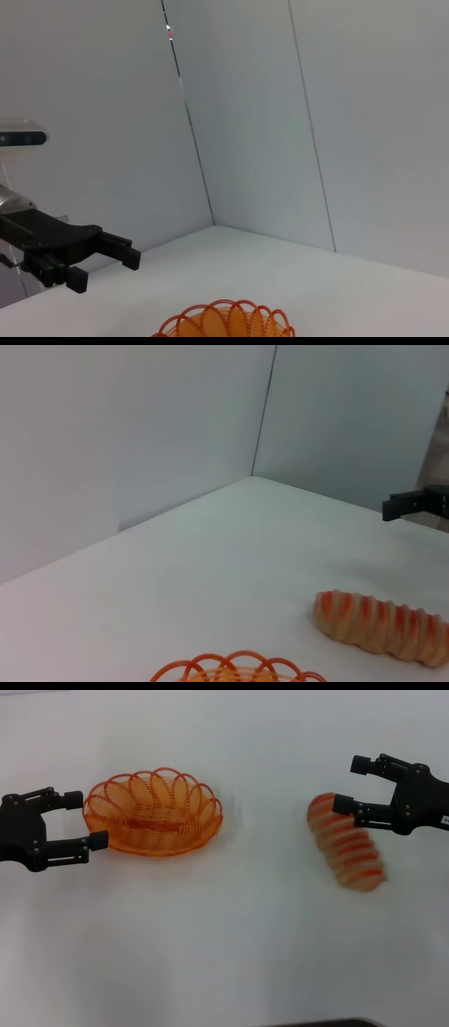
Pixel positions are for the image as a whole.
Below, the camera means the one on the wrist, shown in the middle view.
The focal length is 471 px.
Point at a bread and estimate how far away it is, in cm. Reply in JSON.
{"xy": [385, 626], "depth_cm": 43.7}
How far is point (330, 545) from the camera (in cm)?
66.5
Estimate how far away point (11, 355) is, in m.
0.393
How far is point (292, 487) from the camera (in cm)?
89.1
